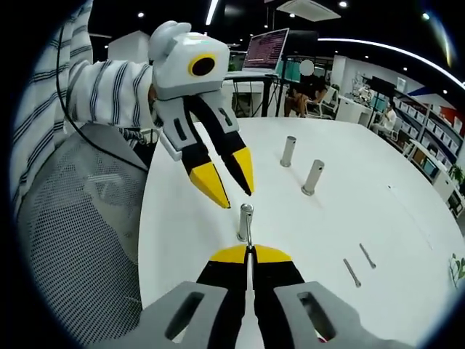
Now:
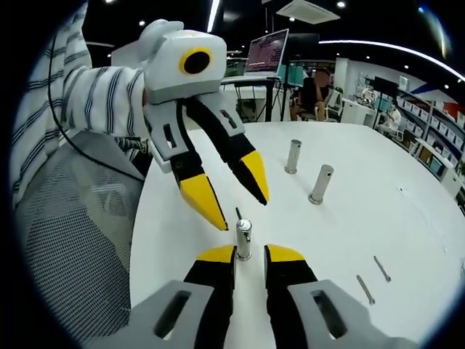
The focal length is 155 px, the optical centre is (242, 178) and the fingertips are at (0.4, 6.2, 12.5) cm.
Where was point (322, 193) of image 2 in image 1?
[314, 185]
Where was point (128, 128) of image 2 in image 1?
[134, 119]
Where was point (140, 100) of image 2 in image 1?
[146, 94]
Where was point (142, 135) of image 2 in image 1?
[146, 126]
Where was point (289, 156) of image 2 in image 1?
[284, 151]
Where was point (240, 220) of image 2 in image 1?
[244, 203]
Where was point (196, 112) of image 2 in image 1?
[198, 109]
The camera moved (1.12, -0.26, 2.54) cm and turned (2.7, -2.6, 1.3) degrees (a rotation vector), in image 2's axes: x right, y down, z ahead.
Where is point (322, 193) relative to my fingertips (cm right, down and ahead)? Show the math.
In image 1: (314, 185)
Lens distortion: small
Without the rotation = (314, 185) rotated by (-2.7, 2.6, -1.3) degrees = (323, 191)
Shift in y = 191 − 193 = -2 px, too small to triangulate
Estimated depth ≈ 21.7 cm
Right of the camera ≈ 12.6 cm
Down from the camera ≈ 2.4 cm
From the fingertips = (right, down, depth) − fingertips = (12.6, 2.4, 21.7) − (0.4, 6.2, 12.5) = (12.2, -3.8, 9.2) cm
Between the fingers? no
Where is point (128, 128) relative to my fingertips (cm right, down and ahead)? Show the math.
In image 1: (134, 119)
Lens distortion: too large to triangulate
Estimated depth ≈ 15.8 cm
Right of the camera ≈ -15.2 cm
Down from the camera ≈ -6.7 cm
From the fingertips = (right, down, depth) − fingertips = (-15.2, -6.7, 15.8) − (0.4, 6.2, 12.5) = (-15.6, -12.9, 3.3) cm
Between the fingers? no
